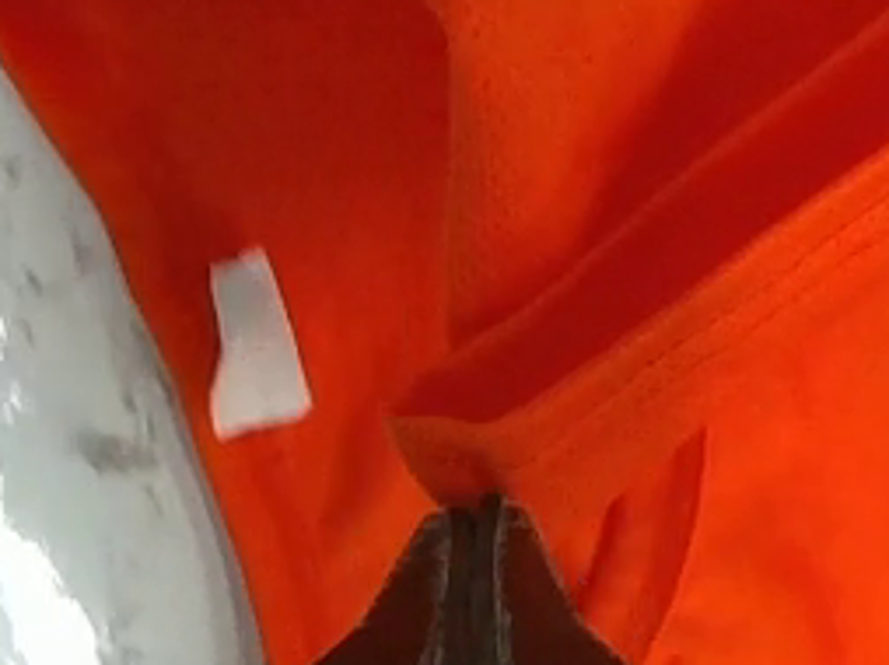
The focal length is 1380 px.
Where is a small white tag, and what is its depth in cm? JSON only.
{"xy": [260, 393], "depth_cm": 21.1}
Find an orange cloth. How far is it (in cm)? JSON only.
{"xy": [873, 61], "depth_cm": 16.2}
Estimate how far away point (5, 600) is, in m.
0.218
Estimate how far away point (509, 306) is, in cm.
15.4
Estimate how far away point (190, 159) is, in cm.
20.7
